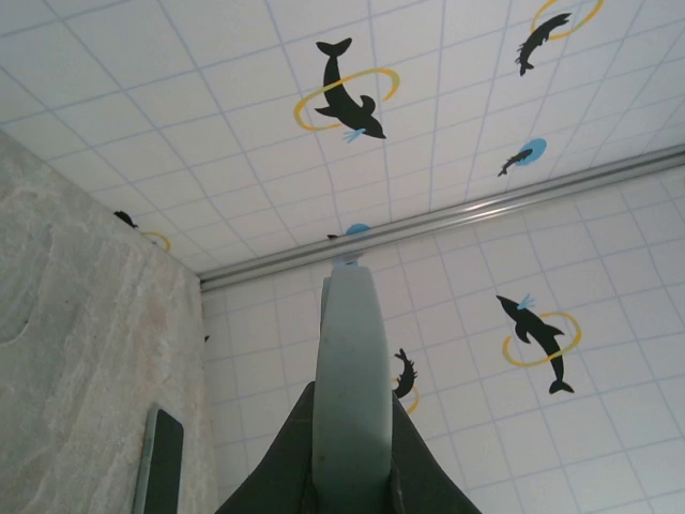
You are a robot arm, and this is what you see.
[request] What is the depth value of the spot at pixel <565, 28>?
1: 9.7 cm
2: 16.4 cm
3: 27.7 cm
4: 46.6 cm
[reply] 4
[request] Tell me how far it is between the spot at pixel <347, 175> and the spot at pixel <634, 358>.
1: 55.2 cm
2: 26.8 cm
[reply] 1
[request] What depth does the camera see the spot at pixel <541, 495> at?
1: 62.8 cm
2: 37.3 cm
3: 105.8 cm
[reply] 1
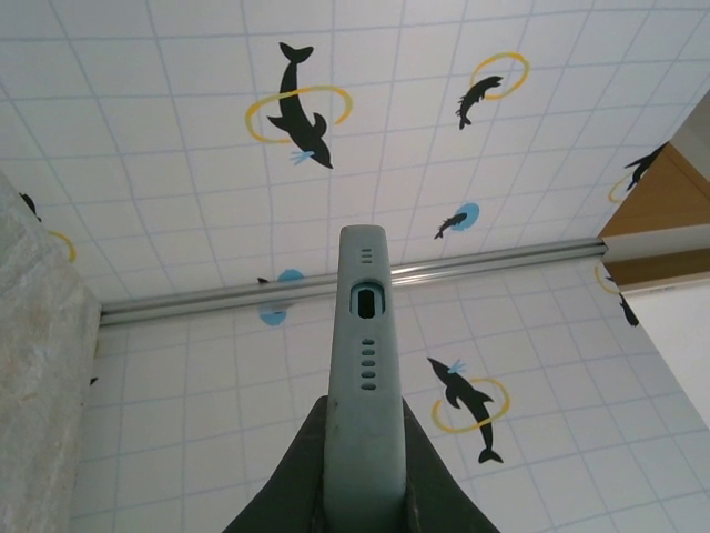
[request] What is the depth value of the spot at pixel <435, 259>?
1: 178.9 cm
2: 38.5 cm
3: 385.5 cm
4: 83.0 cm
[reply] 4
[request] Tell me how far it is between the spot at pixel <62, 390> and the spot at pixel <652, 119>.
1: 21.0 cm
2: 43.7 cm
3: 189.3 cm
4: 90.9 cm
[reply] 4
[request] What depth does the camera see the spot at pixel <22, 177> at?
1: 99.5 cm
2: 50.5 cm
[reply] 2
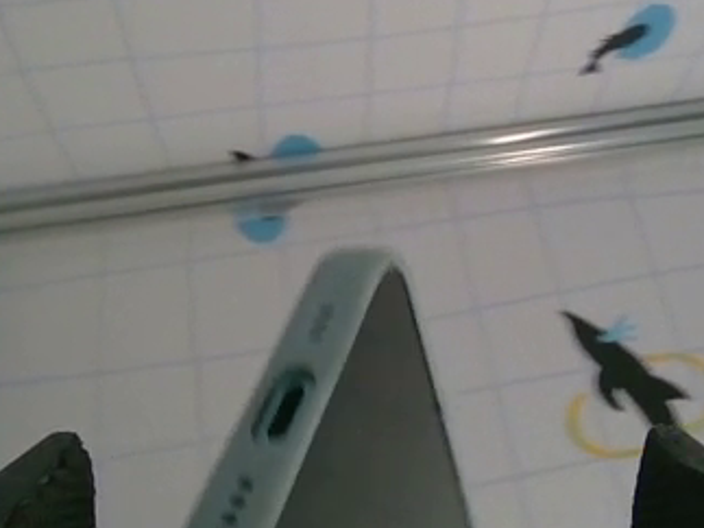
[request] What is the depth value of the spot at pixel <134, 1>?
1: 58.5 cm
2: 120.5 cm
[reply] 1
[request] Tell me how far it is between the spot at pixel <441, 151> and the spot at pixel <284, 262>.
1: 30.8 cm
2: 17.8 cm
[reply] 2
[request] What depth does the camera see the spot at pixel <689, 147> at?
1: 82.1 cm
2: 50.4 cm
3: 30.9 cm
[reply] 1
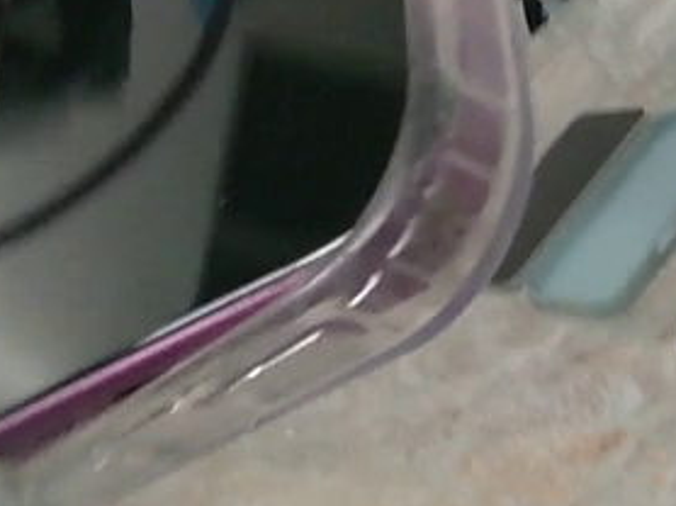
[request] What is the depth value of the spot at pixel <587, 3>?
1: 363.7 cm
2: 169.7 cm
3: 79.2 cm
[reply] 3
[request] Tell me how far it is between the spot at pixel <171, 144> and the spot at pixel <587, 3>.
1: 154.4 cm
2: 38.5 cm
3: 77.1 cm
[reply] 3
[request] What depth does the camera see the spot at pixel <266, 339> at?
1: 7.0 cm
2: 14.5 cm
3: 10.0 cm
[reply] 1
